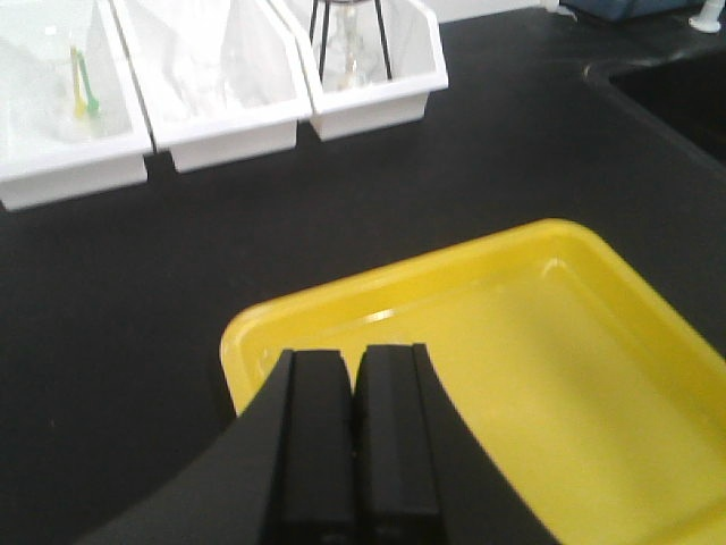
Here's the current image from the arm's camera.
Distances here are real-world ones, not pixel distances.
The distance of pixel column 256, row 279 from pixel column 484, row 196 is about 246mm.
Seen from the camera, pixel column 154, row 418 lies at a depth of 396mm.
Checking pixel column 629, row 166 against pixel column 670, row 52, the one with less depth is pixel column 629, row 166.
